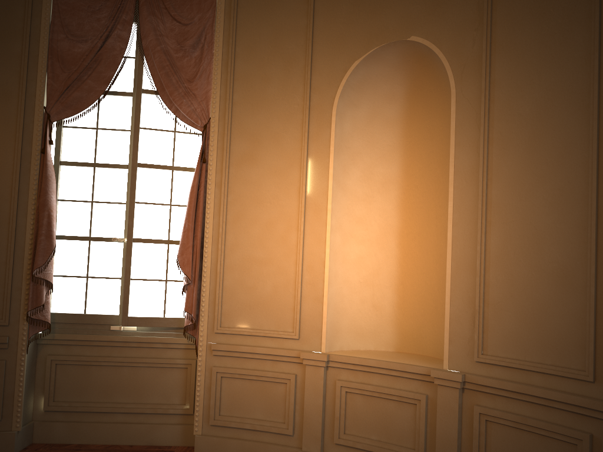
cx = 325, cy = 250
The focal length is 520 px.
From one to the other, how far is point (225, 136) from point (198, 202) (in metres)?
0.57

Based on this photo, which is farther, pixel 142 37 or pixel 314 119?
pixel 142 37

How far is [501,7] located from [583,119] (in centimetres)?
96

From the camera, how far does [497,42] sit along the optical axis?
3.23m

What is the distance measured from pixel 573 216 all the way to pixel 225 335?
8.58ft

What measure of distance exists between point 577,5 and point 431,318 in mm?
2182

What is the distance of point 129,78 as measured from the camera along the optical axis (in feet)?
14.6

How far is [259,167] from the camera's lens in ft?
13.5

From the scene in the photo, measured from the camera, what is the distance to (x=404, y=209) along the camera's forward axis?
408 cm

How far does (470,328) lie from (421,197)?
47.1 inches

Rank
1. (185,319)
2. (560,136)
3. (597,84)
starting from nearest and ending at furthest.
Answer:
1. (597,84)
2. (560,136)
3. (185,319)

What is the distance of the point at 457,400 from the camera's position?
3212 millimetres

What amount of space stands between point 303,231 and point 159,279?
1320 millimetres

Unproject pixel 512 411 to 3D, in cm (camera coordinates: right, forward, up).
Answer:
(108, 301, -93)

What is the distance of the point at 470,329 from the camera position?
323 cm

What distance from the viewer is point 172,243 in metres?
4.34

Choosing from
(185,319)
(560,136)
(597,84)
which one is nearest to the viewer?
(597,84)

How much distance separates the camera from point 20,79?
4065 millimetres

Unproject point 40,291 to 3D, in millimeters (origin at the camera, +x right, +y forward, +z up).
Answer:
(-2186, 4001, -318)

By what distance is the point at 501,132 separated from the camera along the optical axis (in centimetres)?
318

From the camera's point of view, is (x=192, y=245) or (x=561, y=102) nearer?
(x=561, y=102)

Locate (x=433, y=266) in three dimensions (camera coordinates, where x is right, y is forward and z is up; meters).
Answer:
(0.80, 3.88, -0.12)
